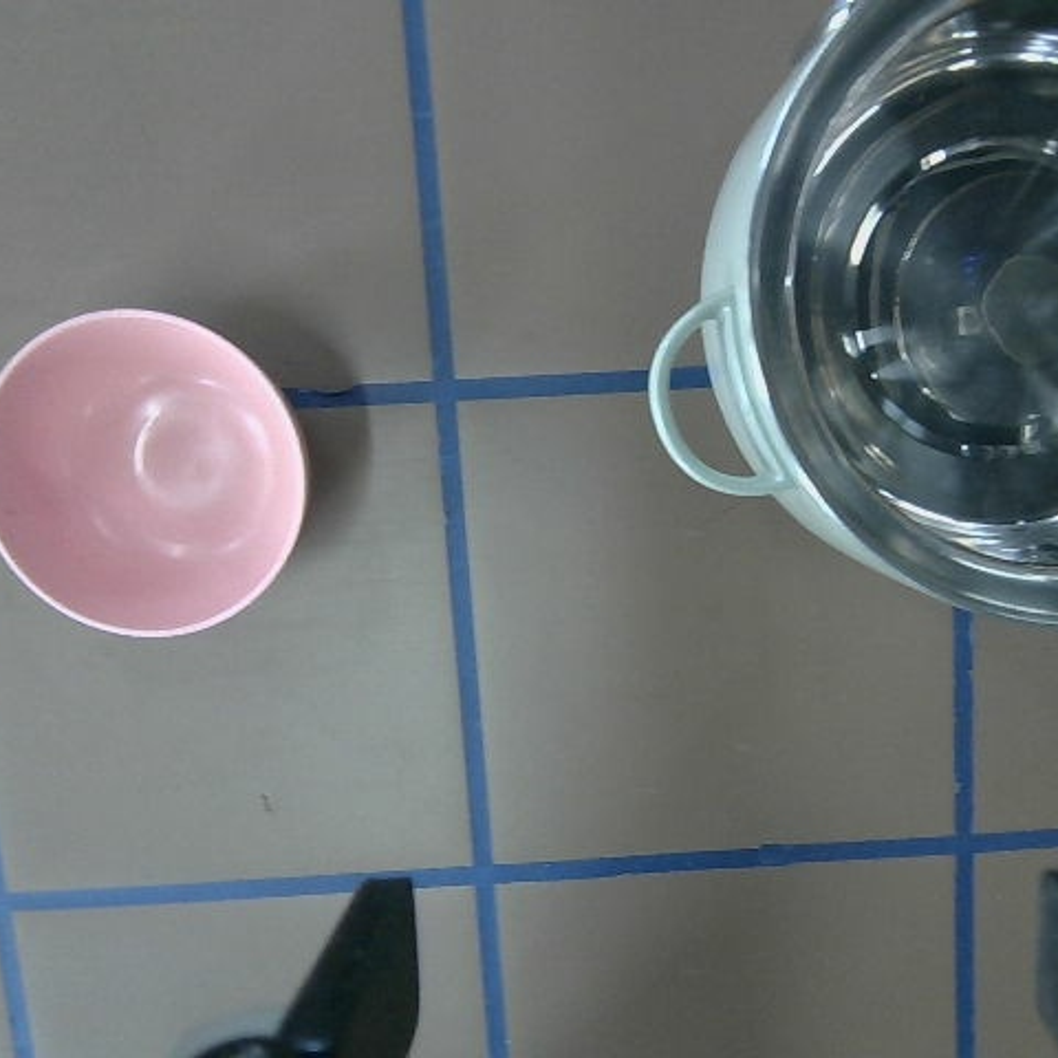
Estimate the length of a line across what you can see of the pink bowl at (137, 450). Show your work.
Actual size ≈ 13.3 cm
Edges: (139, 311), (139, 635)
Apparent size = 635 − 311 = 324 px
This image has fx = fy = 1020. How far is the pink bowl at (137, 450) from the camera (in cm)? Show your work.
Depth = focal length × actual size ÷ apparent size = 1020 × 13.3 ÷ 324 = 41.9 cm
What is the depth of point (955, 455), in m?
0.435
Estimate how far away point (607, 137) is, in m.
0.454
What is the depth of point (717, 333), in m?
0.375
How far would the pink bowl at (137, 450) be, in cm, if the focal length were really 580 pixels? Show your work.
Depth = focal length × actual size ÷ apparent size = 580 × 13.3 ÷ 324 = 23.8 cm
